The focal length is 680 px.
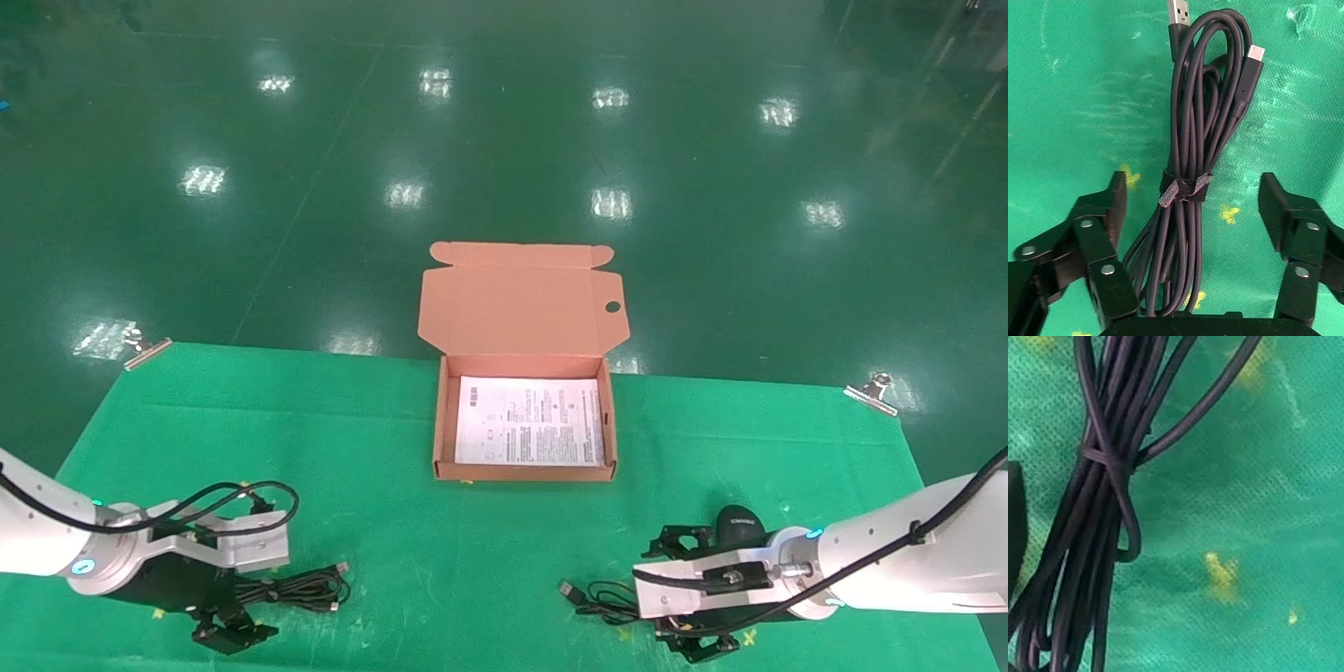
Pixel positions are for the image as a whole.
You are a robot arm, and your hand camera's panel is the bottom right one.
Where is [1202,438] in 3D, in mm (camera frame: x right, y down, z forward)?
(7, -18, 180)

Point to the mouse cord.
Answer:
(1139, 388)

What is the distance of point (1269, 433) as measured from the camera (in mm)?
185

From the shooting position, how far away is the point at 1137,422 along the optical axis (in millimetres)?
160

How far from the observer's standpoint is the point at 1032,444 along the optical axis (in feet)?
0.56

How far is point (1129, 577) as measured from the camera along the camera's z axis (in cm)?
18.3

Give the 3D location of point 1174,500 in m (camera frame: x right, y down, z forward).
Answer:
(-0.001, -0.001, 0.182)

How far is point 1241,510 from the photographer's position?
18.7 cm

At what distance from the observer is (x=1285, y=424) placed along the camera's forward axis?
18.5cm

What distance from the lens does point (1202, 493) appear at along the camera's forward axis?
0.603 feet

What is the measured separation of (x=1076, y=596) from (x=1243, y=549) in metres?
0.05

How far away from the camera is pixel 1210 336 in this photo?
174mm
